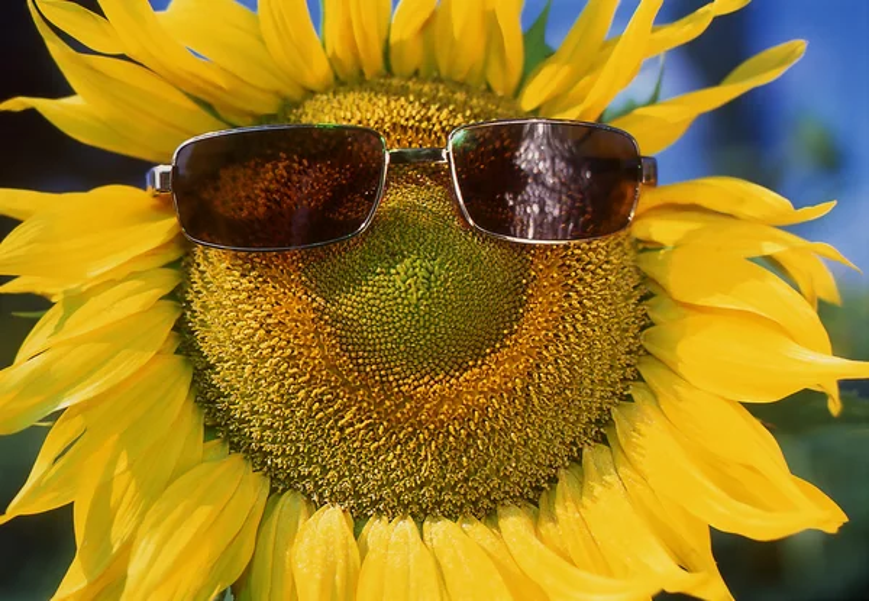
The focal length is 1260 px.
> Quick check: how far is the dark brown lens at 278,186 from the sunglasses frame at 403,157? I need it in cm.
About 3.5 cm
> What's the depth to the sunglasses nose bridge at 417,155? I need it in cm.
About 34.9 cm
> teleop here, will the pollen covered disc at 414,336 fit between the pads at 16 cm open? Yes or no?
Yes
